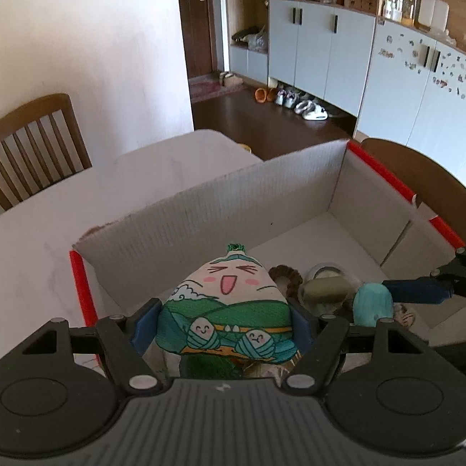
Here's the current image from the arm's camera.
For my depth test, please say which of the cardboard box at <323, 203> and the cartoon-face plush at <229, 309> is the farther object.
Of the cardboard box at <323, 203> and the cartoon-face plush at <229, 309>, the one with the larger depth is the cardboard box.
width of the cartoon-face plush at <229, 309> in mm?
Measured across, the cartoon-face plush at <229, 309> comes to 63 mm.
